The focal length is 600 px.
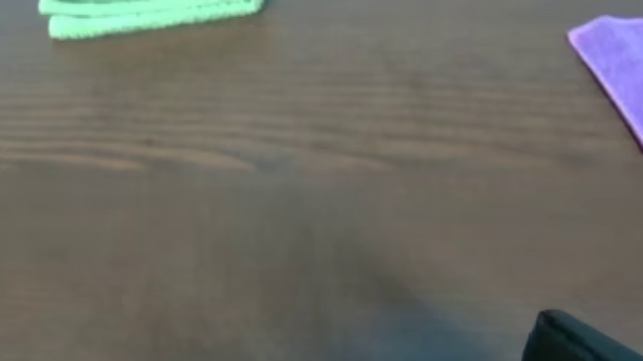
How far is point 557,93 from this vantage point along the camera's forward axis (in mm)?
370

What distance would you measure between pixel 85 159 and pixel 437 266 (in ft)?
0.643

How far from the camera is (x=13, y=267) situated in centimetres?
27.5

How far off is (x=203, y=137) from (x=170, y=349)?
13.0cm

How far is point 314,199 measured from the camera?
0.309m

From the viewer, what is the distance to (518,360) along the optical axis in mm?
253

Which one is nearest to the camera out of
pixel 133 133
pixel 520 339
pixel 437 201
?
pixel 520 339

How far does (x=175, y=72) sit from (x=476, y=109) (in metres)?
0.188

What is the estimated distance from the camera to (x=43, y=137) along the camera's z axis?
1.107ft

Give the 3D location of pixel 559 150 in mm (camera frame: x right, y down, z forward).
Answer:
(125, -17, 336)

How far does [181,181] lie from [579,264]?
0.194 m

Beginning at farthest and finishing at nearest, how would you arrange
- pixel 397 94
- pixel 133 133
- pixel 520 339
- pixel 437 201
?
pixel 397 94 > pixel 133 133 > pixel 437 201 > pixel 520 339

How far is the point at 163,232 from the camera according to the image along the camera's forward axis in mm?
291

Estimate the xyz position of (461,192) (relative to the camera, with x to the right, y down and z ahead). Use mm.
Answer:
(69, 5, 314)

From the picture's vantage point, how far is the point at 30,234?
0.944 feet

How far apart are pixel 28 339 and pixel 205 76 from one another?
0.196 meters

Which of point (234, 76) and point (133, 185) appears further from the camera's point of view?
point (234, 76)

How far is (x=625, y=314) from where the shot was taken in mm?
270

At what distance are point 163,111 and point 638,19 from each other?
0.324 m

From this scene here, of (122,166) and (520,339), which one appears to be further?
(122,166)

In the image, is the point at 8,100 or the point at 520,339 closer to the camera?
the point at 520,339

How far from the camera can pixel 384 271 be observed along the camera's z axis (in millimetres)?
280

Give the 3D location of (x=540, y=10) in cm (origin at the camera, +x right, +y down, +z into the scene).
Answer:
(15.3, -12.1, 43.5)
